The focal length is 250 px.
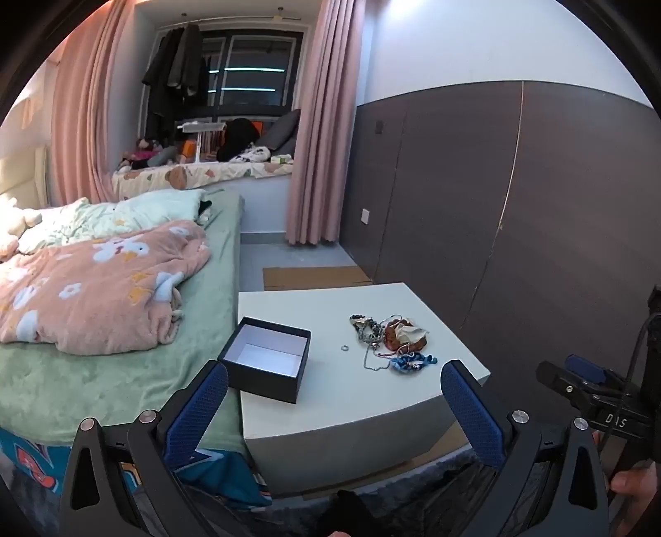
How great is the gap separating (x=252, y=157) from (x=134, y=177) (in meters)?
0.97

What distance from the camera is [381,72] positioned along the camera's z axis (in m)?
1.28

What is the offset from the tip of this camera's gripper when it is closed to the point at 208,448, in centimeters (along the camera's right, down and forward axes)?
(-15.6, 16.9, 11.5)

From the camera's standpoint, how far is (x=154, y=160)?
1666mm

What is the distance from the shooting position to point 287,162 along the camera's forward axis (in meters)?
1.72

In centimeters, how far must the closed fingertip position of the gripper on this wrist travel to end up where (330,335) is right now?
35.0

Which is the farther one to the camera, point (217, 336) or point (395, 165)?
point (395, 165)

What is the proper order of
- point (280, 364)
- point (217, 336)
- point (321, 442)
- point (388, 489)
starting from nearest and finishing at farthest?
point (321, 442) < point (280, 364) < point (217, 336) < point (388, 489)

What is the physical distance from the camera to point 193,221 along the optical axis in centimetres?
80.8

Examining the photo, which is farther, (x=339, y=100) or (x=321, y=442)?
(x=339, y=100)

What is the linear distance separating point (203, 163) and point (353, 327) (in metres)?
1.75

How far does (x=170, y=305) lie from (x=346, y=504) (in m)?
0.61

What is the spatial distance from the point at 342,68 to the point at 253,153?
0.96m

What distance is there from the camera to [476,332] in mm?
826

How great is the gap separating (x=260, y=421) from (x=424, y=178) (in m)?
1.14

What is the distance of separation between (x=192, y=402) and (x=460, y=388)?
0.347ft

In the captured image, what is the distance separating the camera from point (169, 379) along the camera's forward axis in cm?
32.1

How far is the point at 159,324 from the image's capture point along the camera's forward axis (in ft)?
1.25

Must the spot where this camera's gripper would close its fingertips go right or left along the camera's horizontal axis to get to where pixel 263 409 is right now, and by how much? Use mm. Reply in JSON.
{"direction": "left", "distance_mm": 95}

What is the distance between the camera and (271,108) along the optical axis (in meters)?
2.17

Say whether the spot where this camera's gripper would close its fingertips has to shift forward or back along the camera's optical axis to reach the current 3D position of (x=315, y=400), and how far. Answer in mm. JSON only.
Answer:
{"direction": "forward", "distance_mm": 211}

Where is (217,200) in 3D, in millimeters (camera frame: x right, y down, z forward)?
(-679, -509, 1337)

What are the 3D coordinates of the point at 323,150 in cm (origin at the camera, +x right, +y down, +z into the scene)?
(-6.4, -94.9, 159.7)

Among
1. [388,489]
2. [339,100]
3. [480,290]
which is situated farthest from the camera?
[339,100]

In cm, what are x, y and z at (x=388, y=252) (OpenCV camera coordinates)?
(31.2, -19.5, 140.7)

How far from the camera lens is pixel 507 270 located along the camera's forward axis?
26.92 inches

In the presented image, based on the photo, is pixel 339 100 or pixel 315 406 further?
pixel 339 100
